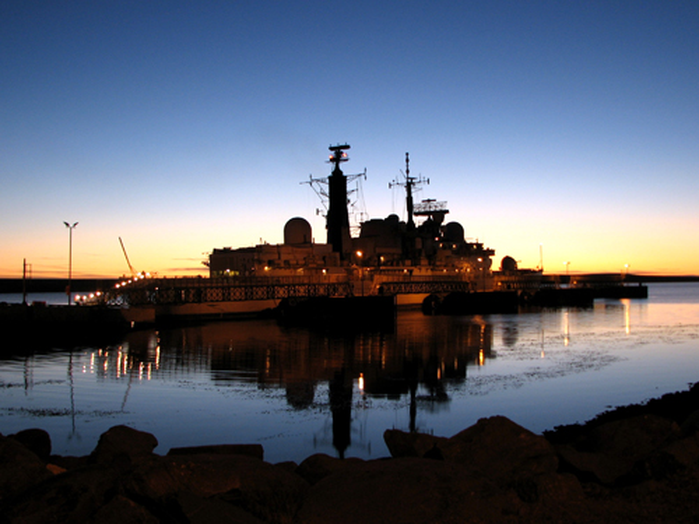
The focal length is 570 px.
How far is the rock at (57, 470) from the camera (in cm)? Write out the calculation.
Endpoints: (47, 464), (66, 471)
Physical span ≈ 29.5 cm
Span in the image = √((66 - 47)² + (471 - 464)²) = 20 px
Depth = focal length · physical span / span in the image = 570 · 29.5 / 20 = 840.8 cm
